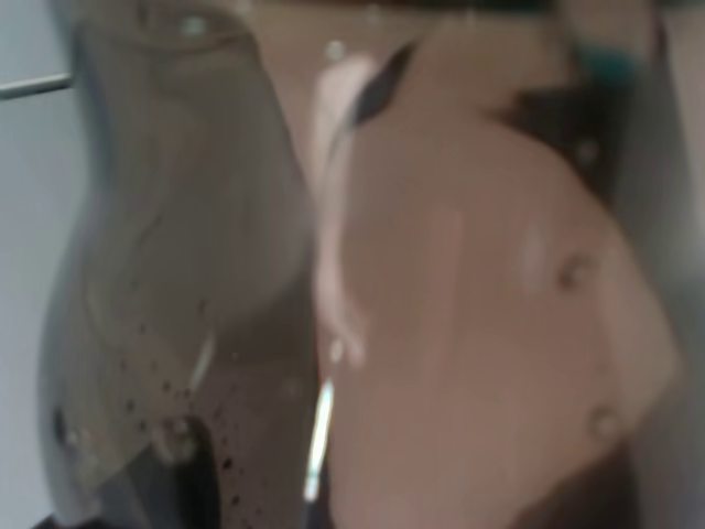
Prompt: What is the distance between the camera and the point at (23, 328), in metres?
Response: 0.355 m

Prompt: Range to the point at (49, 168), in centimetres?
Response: 36.3 cm

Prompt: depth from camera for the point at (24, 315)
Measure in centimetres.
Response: 35.6 cm

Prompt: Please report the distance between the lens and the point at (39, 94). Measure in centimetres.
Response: 36.0 cm

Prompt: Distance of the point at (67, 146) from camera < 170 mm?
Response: no

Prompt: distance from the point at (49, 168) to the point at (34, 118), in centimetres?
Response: 2.7 cm

